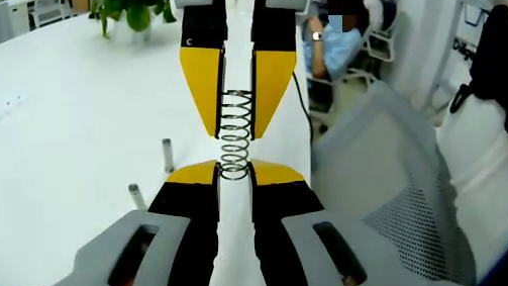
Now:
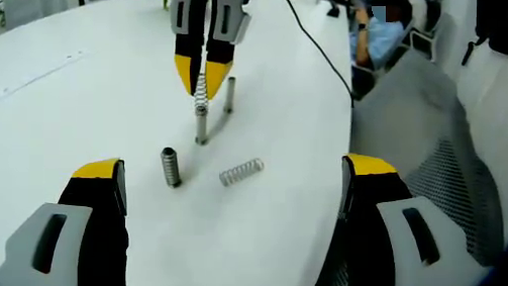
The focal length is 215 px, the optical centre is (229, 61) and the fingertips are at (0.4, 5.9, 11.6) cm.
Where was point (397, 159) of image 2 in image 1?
[359, 207]
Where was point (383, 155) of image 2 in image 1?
[343, 202]
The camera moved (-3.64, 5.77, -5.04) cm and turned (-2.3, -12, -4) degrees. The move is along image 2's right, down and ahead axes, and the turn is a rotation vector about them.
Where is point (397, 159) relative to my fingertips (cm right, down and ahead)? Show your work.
Same point in image 1: (359, 207)
Lens distortion: too large to triangulate
Depth ≈ 19.3 cm
Right of the camera ≈ 21.8 cm
Down from the camera ≈ 12.7 cm
From the fingertips = (right, down, depth) - fingertips = (21.8, 12.7, 19.3) - (0.4, 5.9, 11.6) = (21.4, 6.8, 7.7) cm
If I closed now, would that point be between the fingertips? no
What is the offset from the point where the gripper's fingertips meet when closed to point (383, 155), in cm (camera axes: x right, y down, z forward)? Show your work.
Same point in image 1: (343, 202)
Lens distortion: too large to triangulate
Depth ≈ 22.2 cm
Right of the camera ≈ 21.5 cm
Down from the camera ≈ 13.1 cm
From the fingertips = (right, down, depth) - fingertips = (21.5, 13.1, 22.2) - (0.4, 5.9, 11.6) = (21.1, 7.2, 10.6) cm
If I closed now, would that point be between the fingertips? no
